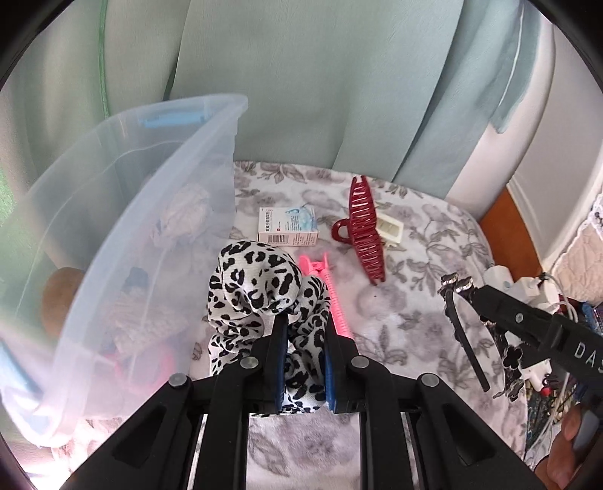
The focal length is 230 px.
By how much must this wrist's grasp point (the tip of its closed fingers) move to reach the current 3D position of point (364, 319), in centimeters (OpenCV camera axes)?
(7.0, 2.8, 10.4)

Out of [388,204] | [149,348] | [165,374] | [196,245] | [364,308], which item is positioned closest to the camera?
[149,348]

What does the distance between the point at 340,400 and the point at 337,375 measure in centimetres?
1.1

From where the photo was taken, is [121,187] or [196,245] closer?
[196,245]

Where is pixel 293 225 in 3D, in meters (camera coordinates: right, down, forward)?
(-0.007, -0.040, 0.273)

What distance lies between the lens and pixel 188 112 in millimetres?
203

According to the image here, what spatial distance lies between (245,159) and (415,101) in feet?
0.957

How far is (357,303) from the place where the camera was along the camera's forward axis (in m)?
0.245

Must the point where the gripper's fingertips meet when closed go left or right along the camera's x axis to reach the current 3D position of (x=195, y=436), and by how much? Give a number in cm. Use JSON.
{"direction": "left", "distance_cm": 3.5}

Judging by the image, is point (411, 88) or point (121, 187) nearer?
point (411, 88)

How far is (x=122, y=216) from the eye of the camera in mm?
79

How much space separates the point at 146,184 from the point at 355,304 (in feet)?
0.726

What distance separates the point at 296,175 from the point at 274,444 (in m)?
0.375

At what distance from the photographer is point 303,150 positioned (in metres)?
0.354

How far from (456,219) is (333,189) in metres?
0.244

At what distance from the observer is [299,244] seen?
28.5 centimetres

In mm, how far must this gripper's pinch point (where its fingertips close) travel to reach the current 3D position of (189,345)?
126

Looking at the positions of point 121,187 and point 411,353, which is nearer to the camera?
point 411,353

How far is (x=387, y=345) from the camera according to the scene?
0.712 feet

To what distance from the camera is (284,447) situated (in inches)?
5.95

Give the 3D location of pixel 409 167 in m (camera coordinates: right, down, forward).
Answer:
(0.187, -0.155, 0.339)

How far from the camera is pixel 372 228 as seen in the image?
0.262 meters

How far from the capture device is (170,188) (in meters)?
0.100

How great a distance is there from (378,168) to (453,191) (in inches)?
6.98

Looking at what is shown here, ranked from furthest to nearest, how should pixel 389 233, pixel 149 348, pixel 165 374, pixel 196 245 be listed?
pixel 389 233 → pixel 196 245 → pixel 165 374 → pixel 149 348

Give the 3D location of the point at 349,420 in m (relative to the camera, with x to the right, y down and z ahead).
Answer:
(0.045, 0.145, 0.170)

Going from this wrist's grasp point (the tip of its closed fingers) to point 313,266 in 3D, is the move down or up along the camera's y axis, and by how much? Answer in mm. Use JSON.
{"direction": "up", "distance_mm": 27}
